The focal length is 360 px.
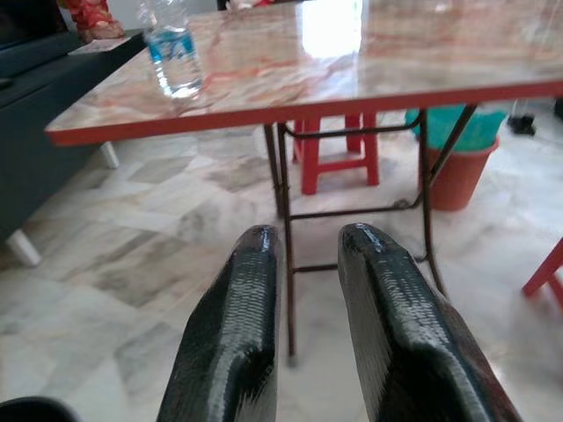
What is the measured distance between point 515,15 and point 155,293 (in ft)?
3.797

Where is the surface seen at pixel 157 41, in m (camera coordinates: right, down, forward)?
(-0.142, -0.185, 0.399)

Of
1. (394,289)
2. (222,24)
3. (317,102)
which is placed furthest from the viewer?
(222,24)

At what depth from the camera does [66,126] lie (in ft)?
1.355

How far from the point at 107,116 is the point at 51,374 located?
0.879 m

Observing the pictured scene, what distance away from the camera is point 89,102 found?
47.6 cm

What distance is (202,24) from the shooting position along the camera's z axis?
2.936ft

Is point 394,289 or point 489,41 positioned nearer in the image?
point 394,289

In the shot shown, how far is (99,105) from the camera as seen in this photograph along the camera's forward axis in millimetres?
460

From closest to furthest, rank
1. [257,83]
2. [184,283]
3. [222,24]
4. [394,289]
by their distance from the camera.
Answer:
[394,289]
[257,83]
[222,24]
[184,283]

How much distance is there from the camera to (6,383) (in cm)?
94.8

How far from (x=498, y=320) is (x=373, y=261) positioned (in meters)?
1.080

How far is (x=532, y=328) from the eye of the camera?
3.045 feet

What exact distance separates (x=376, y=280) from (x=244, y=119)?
0.352m

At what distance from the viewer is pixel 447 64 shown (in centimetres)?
44.9

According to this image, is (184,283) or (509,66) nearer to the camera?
(509,66)

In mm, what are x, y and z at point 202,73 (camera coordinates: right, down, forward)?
(-121, -197, 523)

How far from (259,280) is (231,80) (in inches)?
18.13

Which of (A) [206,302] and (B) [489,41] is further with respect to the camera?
(B) [489,41]

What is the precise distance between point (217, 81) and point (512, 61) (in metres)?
0.372

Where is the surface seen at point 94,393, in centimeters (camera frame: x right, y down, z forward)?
(-48.5, 47.3, 90.4)

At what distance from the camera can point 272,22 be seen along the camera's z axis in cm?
82.4

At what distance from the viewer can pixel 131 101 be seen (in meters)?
0.459
